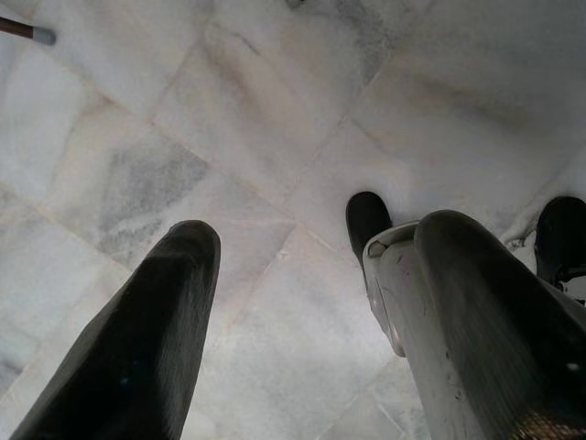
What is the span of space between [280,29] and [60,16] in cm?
39.9

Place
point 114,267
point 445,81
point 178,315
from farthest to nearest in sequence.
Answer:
point 114,267 → point 445,81 → point 178,315

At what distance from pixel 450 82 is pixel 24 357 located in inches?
36.91

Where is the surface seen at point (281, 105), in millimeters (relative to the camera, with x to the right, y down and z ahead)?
(-23, -190, 622)

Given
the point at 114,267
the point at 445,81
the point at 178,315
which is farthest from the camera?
the point at 114,267

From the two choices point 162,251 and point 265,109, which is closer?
point 162,251

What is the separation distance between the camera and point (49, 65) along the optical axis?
0.666m

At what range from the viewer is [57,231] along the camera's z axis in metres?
0.694

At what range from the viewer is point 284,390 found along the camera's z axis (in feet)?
2.188

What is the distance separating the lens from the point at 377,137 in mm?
614

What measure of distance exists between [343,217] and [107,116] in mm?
453

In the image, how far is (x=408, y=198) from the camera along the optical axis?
0.613m

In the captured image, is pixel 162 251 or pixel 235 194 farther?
pixel 235 194

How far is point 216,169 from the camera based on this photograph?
642 mm

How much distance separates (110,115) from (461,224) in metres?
0.701

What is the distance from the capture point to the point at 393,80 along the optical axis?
60.7cm

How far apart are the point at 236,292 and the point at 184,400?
1.970 ft

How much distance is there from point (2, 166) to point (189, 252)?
82.0 centimetres

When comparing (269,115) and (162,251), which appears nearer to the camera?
(162,251)

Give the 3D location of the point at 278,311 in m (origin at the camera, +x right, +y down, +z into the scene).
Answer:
(-0.029, 0.160, 0.654)

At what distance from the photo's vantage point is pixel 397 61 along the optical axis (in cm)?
60.5

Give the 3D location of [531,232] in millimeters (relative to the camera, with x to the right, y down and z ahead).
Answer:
(380, 20, 596)

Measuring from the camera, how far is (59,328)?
71.8cm
